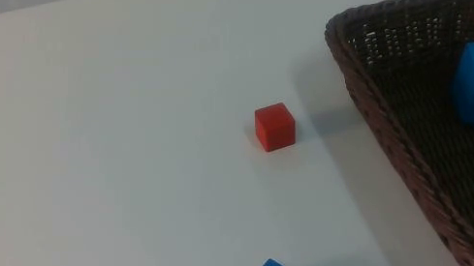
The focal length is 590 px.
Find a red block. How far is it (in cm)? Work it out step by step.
Pixel: (273, 120)
Edges: (268, 107), (281, 147)
Span in pixels = √((281 - 268)² + (147 - 107)²) = 42 px
Real span ≈ 3.8 cm
Depth = focal length · real span / span in pixels = 590 · 3.8 / 42 = 53.4 cm
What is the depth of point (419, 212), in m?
0.487
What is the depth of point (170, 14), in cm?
69.0
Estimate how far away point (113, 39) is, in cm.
66.5
